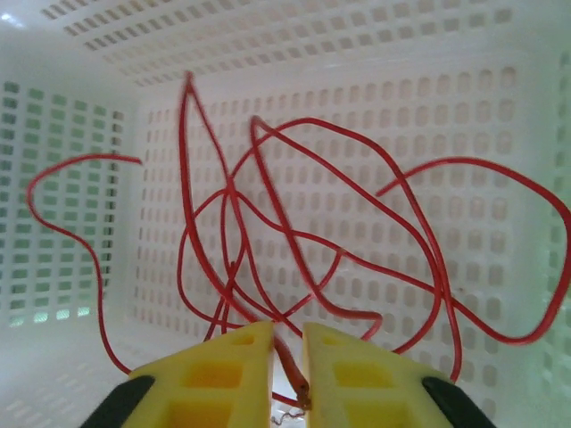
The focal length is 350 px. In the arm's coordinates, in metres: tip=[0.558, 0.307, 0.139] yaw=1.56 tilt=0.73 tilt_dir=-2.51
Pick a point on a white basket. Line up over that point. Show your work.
White basket: pixel (434, 78)
Going straight down, the gripper lands at: (381, 294)
Offset right in the image ≈ 0.031 m
Offset up in the image ≈ 0.111 m
Image right, in the arm's axes = (cos(yaw), sin(yaw)) = (cos(1.56), sin(1.56)) = (0.011, 1.000)
Image up, in the arm's axes = (-sin(yaw), cos(yaw)) = (-1.000, 0.011)
Move = offset right × image right + offset up × image up = 0.031 × (0.011, 1.000) + 0.111 × (-1.000, 0.011) = (-0.111, 0.032) m
Goal = tip + move = (0.558, 0.307) + (-0.111, 0.032) = (0.447, 0.339) m
Distance to move = √((-0.111)² + 0.032²) = 0.116 m
Lined up already (within 0.02 m)? 0.116 ≥ 0.02, so no
